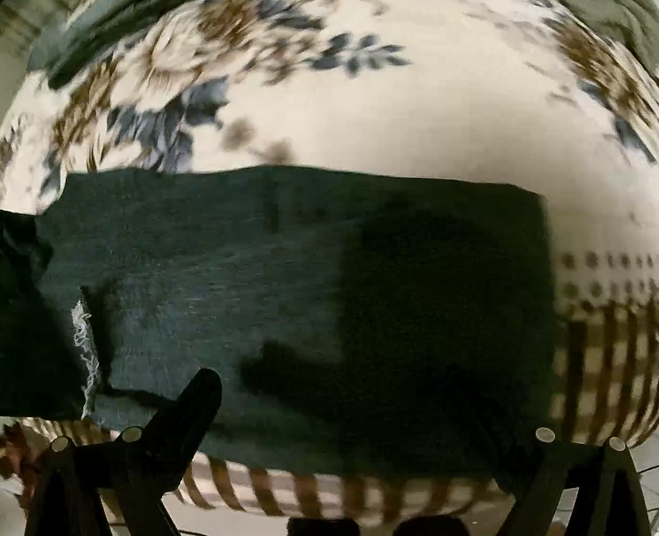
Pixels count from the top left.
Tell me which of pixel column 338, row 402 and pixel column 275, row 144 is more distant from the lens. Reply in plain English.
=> It would be pixel column 275, row 144.
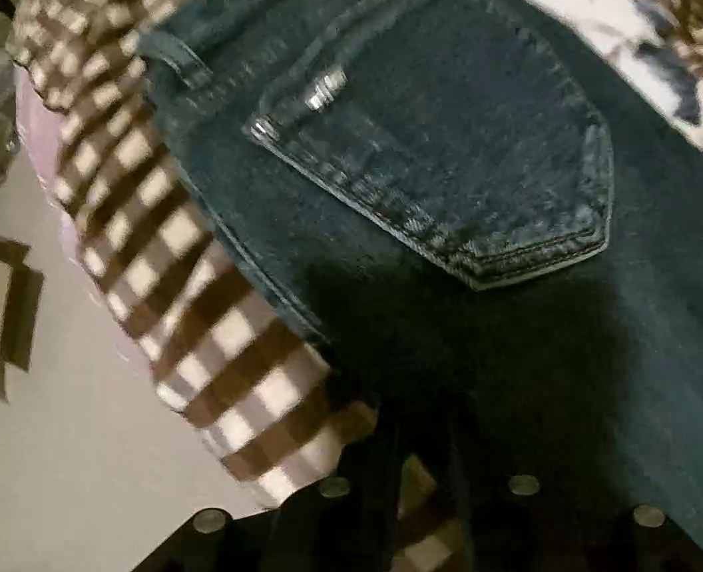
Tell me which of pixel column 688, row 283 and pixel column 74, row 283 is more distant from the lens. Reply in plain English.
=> It would be pixel column 74, row 283.
